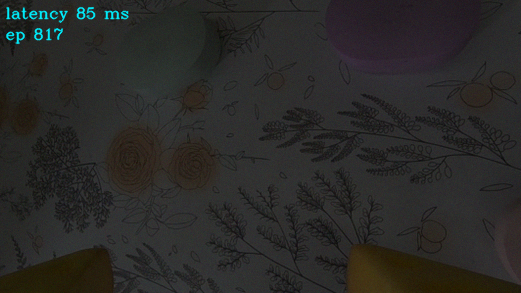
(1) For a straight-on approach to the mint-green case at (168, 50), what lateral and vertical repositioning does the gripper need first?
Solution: 30mm to the left; 20mm up
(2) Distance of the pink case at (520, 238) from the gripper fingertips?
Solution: 103mm
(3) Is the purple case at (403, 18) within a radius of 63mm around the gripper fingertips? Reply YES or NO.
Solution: NO
